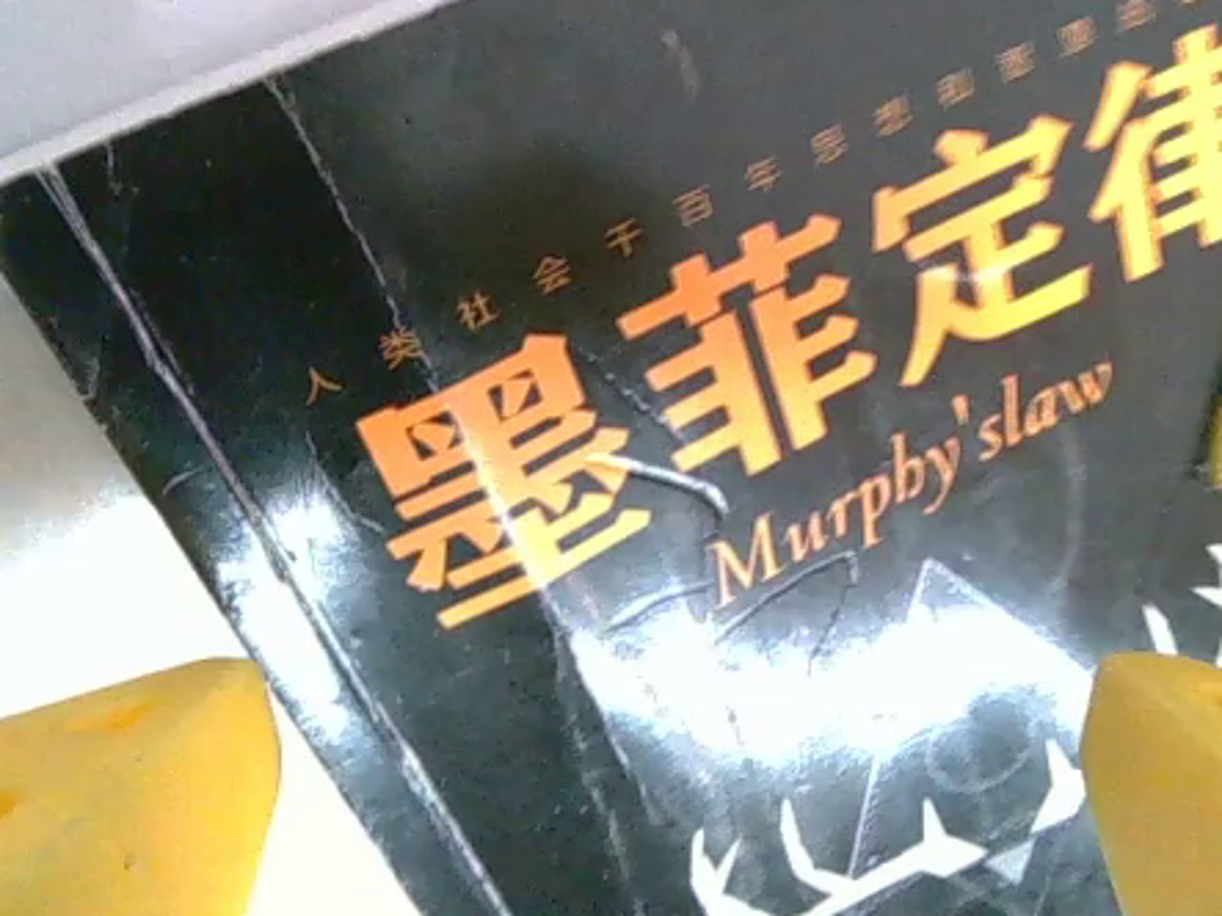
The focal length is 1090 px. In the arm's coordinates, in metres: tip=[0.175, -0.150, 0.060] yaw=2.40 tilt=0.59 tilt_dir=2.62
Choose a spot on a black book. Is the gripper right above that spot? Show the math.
Black book: at (770, 473)
Going straight down, the gripper lands at: (524, 553)
Error right in the image: about 0.029 m
Error up in the image: about 0.004 m
Image right, in the arm's axes = (cos(yaw), sin(yaw)) = (cos(2.40), sin(2.40)) = (-0.737, 0.675)
Image up, in the arm's axes = (-sin(yaw), cos(yaw)) = (-0.675, -0.737)
Move = error right * image right + error up * image up = 0.029 * (-0.737, 0.675) + 0.004 * (-0.675, -0.737) = (-0.024, 0.017) m
New position = tip + move = (0.175, -0.150) + (-0.024, 0.017) = (0.151, -0.133) m
Distance to move = sqrt((-0.024)^2 + 0.017^2) = 0.029 m
Lined up (within 0.02 m)? 0.029 >= 0.02, so no
